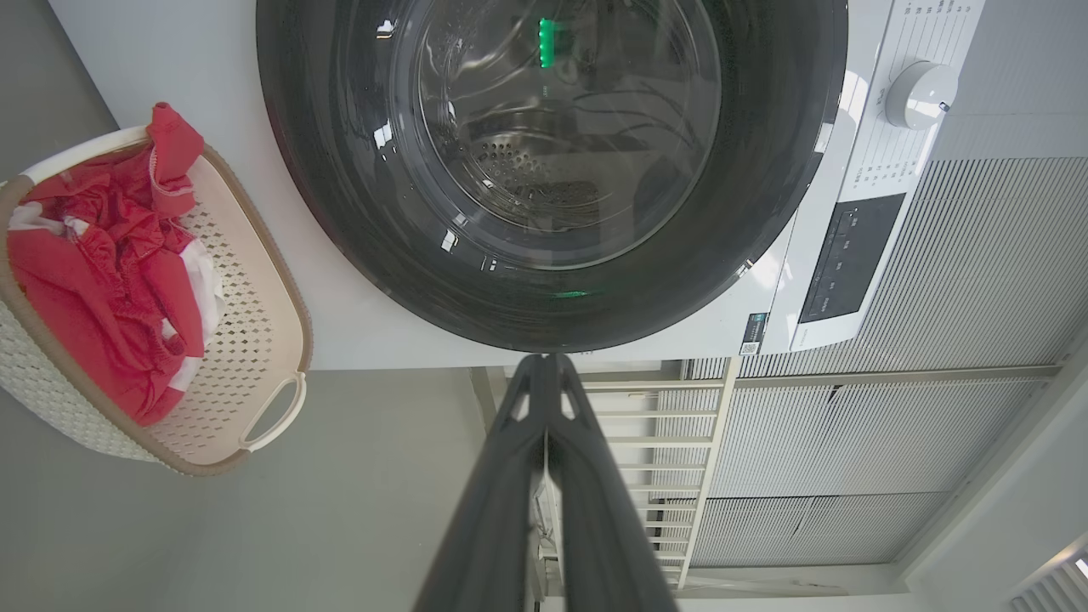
The estimated depth of the cream basket from the camera is 0.489 meters.
The round knob measures 0.055 meters across.
The round knob is at a depth of 0.344 meters.
